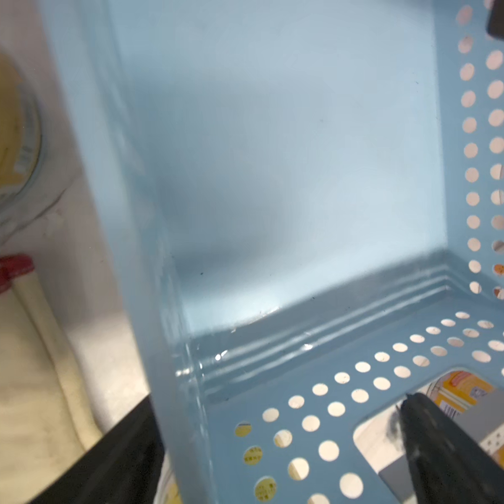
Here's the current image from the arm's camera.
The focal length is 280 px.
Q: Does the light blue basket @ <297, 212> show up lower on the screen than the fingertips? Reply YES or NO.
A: NO.
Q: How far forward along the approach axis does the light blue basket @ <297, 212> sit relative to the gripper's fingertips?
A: About 3.6 in along the axis.
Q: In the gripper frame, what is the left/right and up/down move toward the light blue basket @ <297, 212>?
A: You'd move 0.2 in right and 1.2 in up.
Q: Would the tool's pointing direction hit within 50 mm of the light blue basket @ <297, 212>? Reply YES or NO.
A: YES.
